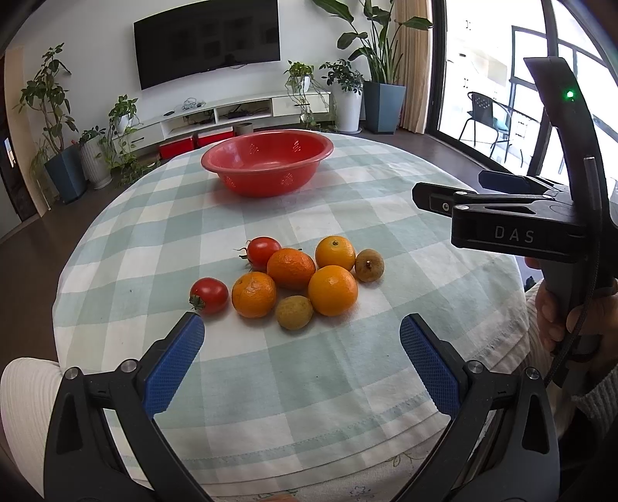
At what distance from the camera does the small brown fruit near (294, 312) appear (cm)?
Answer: Looks like 16.5 centimeters.
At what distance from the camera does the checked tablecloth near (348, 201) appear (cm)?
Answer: Looks like 30.5 centimeters.
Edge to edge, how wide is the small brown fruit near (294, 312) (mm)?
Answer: I'd estimate 27 millimeters.
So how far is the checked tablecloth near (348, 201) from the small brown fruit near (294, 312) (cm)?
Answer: Close to 18.8 centimeters.
